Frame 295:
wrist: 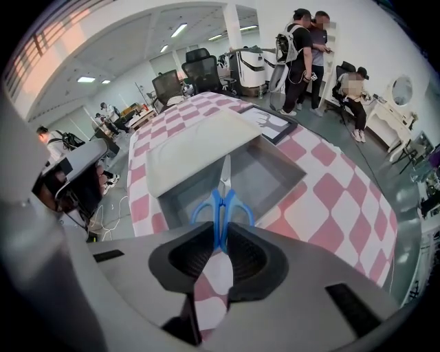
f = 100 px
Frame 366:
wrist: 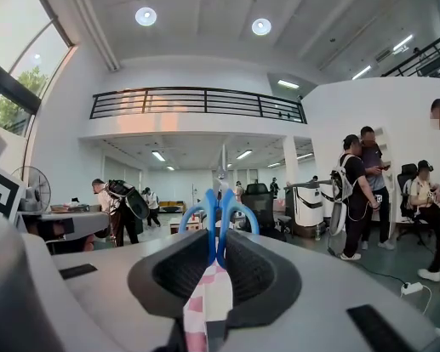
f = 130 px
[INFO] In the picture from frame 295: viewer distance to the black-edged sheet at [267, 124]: 30 centimeters
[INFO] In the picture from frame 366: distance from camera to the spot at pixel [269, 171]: 653 centimeters
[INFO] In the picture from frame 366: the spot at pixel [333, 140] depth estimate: 249 centimeters
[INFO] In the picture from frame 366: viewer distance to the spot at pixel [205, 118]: 269 centimeters
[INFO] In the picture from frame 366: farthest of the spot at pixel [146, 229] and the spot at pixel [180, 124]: the spot at pixel [146, 229]
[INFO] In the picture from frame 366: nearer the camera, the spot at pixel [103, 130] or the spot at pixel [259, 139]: the spot at pixel [103, 130]
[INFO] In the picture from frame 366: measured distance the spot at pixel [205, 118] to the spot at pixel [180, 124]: 56 centimeters
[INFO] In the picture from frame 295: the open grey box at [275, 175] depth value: 21 centimeters
